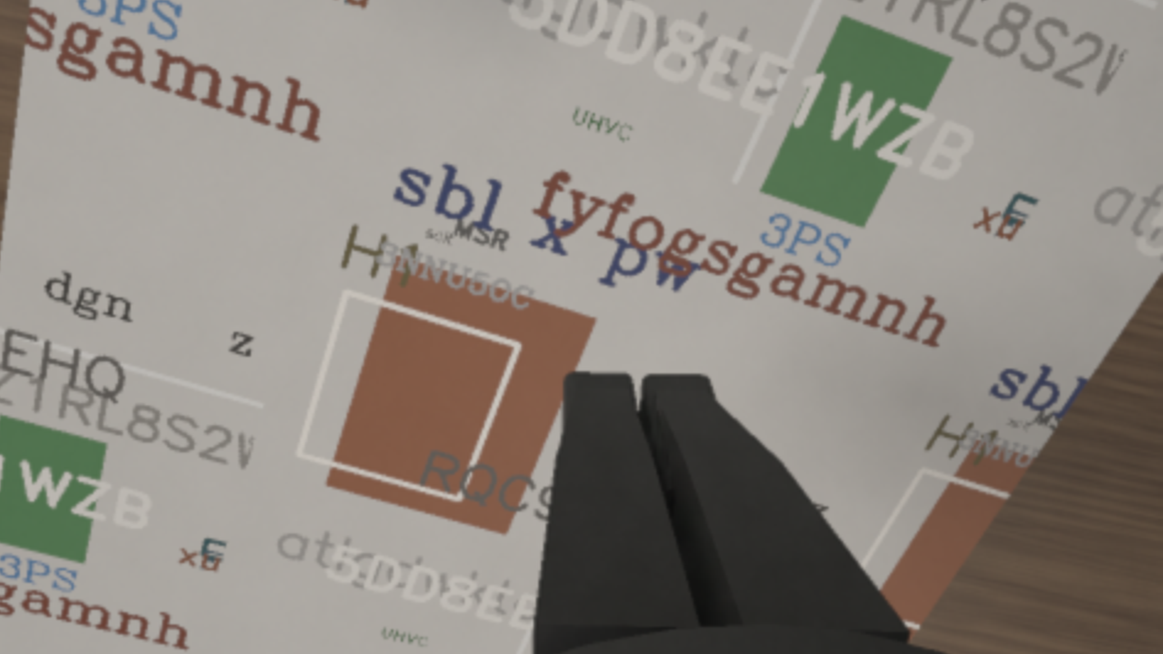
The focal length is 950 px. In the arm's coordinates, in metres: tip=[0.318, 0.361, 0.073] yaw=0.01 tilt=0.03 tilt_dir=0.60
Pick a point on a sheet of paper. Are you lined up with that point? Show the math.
Sheet of paper: pixel (502, 207)
Going straight down, the gripper lands at: (594, 259)
Offset right in the picture ≈ -0.017 m
Offset up in the picture ≈ 0.010 m
Picture right, in the arm's axes = (cos(yaw), sin(yaw)) = (cos(0.01), sin(0.01)) = (1.000, 0.010)
Picture up, in the arm's axes = (-sin(yaw), cos(yaw)) = (-0.010, 1.000)
Move = offset right × picture right + offset up × picture up = -0.017 × (1.000, 0.010) + 0.010 × (-0.010, 1.000) = (-0.017, 0.010) m
Target = tip + move = (0.318, 0.361) + (-0.017, 0.010) = (0.301, 0.371) m
Length of the move = √((-0.017)² + 0.010²) = 0.01972 m
Lined up (within 0.02 m)? 0.01972 < 0.02, so yes
